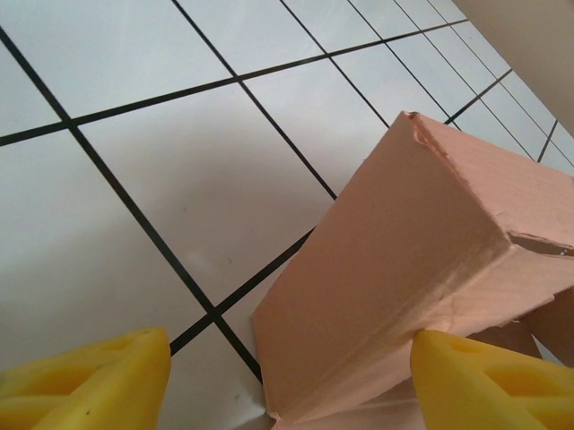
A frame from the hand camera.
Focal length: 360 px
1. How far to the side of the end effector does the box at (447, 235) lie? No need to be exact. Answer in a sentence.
To line the gripper up with the box at (447, 235), it needs to move 3 centimeters right.
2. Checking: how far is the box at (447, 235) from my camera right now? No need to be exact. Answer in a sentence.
Seen from the camera, the box at (447, 235) lies at a depth of 7 centimeters.
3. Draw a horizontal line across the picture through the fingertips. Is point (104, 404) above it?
No.
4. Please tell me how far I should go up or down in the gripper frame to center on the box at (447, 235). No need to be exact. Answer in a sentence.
In the tool frame, the up-or-down offset from the tool line to the box at (447, 235) is 4 centimeters up.
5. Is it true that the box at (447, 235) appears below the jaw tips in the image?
No.
